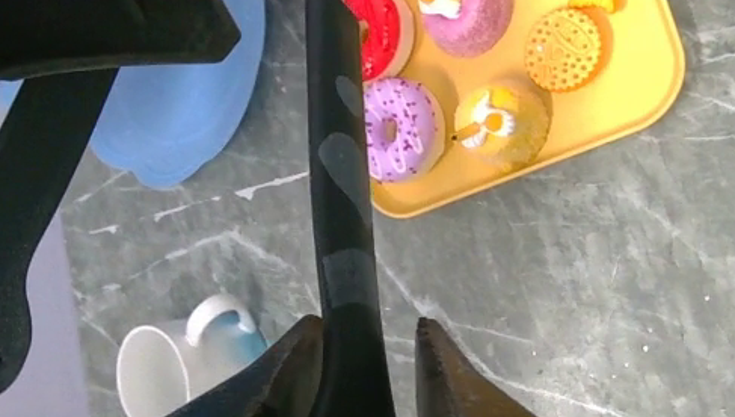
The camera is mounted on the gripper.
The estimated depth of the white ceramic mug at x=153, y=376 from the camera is 21 inches.
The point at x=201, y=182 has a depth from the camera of 23 inches.
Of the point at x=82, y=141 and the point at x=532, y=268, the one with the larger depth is the point at x=532, y=268.
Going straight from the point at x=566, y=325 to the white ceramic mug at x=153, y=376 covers 13 inches.
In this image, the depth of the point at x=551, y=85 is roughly 15 inches.
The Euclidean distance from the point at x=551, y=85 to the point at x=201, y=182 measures 13 inches.
